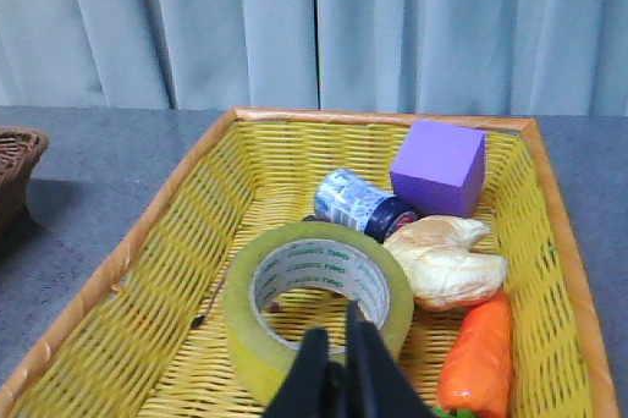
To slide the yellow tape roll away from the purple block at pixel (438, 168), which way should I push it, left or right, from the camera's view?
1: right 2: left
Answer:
2
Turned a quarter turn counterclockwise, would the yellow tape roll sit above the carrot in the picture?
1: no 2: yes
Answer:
1
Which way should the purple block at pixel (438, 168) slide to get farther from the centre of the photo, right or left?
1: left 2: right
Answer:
2
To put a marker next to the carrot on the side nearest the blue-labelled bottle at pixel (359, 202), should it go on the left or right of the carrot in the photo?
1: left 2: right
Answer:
1
